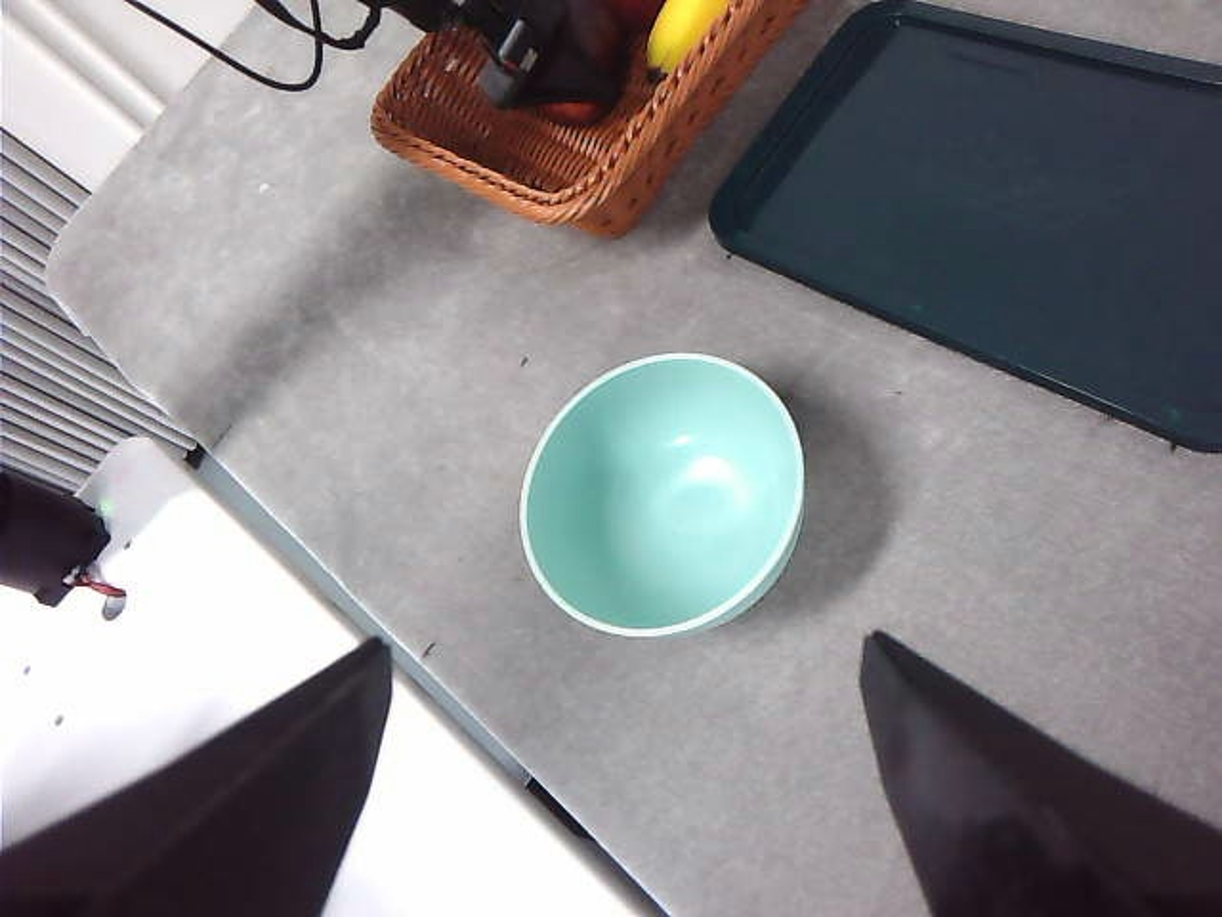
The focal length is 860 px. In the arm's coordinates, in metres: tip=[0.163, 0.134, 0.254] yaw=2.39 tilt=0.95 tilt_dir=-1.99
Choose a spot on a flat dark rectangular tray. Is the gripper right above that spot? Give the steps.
Flat dark rectangular tray: at (993, 191)
Spot straight below the gripper: (894, 828)
Offset right in the picture ≈ 0.083 m
Offset up in the picture ≈ 0.261 m
Picture right, in the arm's axes = (cos(yaw), sin(yaw)) = (cos(2.39), sin(2.39)) = (-0.731, 0.683)
Picture up, in the arm's axes = (-sin(yaw), cos(yaw)) = (-0.683, -0.731)
Move = offset right · picture right + offset up · picture up = 0.083 · (-0.731, 0.683) + 0.261 · (-0.683, -0.731) = (-0.239, -0.134) m
Goal = tip + move = (0.163, 0.134) + (-0.239, -0.134) = (-0.076, 0.000) m
Distance to move = √((-0.239)² + (-0.134)²) = 0.274 m
Lined up (within 0.02 m)? 0.274 ≥ 0.02, so no
